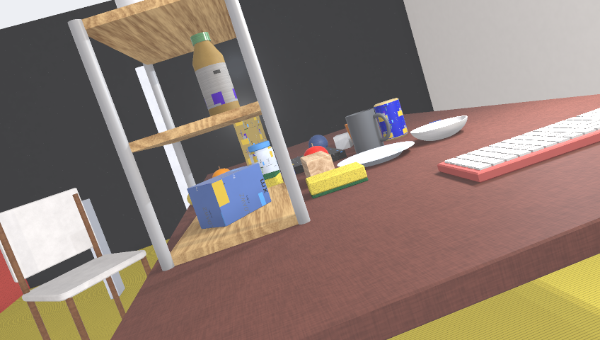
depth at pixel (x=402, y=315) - 33.7 centimeters
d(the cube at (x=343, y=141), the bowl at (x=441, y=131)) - 45.9 centimeters
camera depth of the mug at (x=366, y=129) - 109.0 centimeters
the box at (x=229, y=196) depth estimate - 74.4 centimeters
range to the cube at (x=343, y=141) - 137.3 centimeters
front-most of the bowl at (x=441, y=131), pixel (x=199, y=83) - Pixel (x=199, y=83)
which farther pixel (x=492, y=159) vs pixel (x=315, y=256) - Pixel (x=492, y=159)
